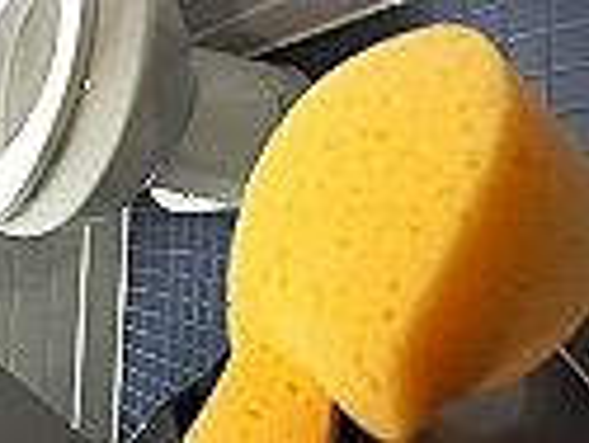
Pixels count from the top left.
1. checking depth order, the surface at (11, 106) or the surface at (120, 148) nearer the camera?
The surface at (120, 148)
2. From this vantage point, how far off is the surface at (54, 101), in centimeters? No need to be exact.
38 cm
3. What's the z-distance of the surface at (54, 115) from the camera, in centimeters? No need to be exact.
38 cm
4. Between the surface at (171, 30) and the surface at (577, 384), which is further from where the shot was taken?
The surface at (171, 30)
